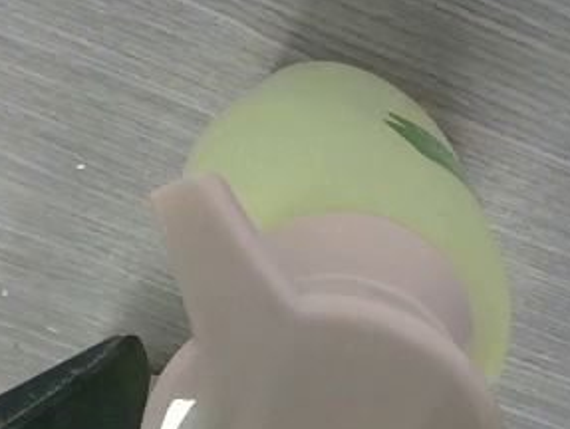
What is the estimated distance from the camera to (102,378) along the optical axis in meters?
0.131

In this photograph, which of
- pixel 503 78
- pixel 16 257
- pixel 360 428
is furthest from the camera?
pixel 16 257

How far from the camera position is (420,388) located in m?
0.109

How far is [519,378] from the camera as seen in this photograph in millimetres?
286

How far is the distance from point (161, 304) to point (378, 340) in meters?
0.194

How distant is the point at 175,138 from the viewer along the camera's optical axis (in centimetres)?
27.6

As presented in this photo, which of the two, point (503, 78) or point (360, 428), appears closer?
point (360, 428)

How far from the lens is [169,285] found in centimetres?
29.1

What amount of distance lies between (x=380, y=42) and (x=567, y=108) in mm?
67

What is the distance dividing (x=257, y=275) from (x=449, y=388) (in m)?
0.032

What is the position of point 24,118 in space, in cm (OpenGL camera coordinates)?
(-8.8, 3.2, -28.0)

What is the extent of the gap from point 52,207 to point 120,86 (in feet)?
0.166

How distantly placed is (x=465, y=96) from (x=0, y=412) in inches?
7.65

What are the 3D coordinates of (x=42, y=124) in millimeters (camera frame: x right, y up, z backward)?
(-82, 30, -280)

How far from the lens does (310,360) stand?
110 mm

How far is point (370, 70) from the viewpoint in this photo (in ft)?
0.861

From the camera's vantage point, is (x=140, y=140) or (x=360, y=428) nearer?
(x=360, y=428)

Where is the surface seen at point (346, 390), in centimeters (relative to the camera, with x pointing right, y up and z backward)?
(0.9, -2.5, -11.0)

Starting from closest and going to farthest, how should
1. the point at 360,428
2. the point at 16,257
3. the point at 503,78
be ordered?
the point at 360,428
the point at 503,78
the point at 16,257

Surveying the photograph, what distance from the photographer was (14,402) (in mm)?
111

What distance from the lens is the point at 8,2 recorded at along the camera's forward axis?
270 millimetres
